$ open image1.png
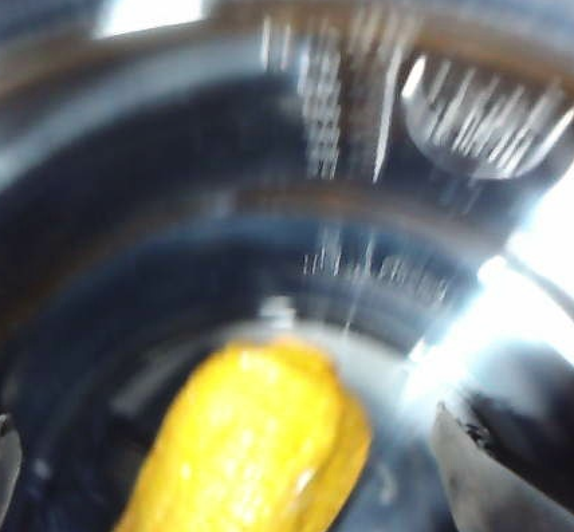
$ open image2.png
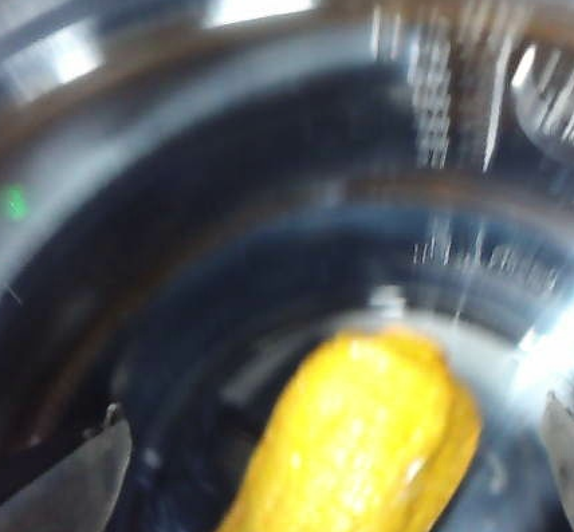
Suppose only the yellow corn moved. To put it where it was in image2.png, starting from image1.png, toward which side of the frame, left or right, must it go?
Right.
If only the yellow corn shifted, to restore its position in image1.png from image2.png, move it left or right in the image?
Left.
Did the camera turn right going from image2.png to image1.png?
Yes.
